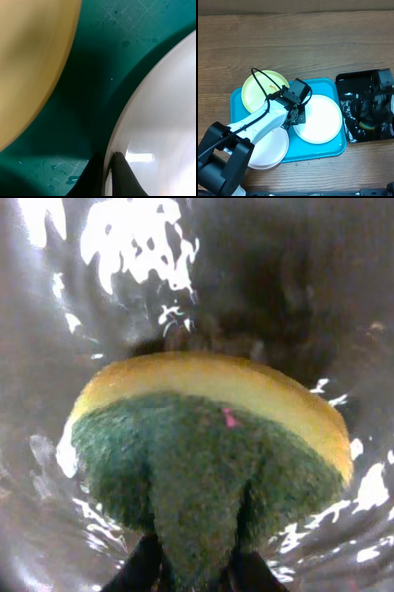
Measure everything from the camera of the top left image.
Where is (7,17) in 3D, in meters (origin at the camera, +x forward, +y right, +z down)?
(0.079, -0.039, -0.035)

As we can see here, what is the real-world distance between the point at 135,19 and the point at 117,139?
62mm

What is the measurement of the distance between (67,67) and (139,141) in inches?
2.24

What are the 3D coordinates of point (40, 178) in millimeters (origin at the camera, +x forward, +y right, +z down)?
(103, -33, 46)

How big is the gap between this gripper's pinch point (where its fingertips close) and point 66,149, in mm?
23

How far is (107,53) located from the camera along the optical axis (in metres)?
0.082

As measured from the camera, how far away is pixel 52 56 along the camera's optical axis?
0.272 feet

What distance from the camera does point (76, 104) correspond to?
9.0cm

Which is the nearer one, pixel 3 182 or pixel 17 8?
pixel 17 8

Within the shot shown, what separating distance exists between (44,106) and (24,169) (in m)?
0.040

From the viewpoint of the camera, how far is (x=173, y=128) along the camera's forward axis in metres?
0.098

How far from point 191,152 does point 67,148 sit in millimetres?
73

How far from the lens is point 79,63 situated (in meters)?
0.085

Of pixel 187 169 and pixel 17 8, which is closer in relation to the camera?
pixel 17 8

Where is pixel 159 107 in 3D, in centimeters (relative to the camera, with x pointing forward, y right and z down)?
(9.5, 3.4, 0.5)

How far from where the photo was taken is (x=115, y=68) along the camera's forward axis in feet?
0.277

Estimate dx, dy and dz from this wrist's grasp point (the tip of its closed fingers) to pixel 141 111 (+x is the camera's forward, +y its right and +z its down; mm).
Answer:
(0, 20, -26)

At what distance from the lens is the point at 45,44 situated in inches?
3.19

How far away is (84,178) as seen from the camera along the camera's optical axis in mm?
65

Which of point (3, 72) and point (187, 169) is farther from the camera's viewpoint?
point (187, 169)

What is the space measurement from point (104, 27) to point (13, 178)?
0.315 feet

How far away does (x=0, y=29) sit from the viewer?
0.080 meters

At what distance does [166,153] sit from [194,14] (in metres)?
0.075

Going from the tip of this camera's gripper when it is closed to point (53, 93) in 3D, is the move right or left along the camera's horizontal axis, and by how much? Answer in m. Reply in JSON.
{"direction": "left", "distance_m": 0.026}
